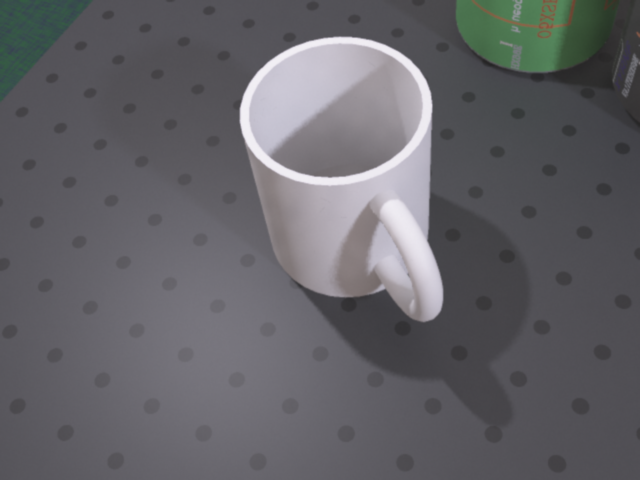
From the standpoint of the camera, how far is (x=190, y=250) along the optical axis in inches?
14.43

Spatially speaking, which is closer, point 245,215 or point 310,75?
point 310,75

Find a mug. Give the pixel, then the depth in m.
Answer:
(345, 134), 0.360 m

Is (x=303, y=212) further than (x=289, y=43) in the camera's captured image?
No

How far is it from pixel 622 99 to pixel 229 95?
0.588 feet

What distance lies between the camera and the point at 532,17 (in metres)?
0.37

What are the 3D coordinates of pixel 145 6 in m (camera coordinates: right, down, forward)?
(-0.091, -0.122, 0.449)

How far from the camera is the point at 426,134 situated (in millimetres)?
292

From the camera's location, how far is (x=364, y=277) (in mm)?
335

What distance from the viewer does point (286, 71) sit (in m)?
0.32

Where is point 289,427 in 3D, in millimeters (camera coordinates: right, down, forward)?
(-11, 70, 321)

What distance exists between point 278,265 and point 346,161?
0.06 meters

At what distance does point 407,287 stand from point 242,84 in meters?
0.15

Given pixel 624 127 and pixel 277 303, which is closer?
pixel 277 303

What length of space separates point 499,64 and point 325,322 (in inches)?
5.95

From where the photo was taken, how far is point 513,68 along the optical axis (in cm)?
39.7

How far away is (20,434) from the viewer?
329mm

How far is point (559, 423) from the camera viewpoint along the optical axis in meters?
0.31
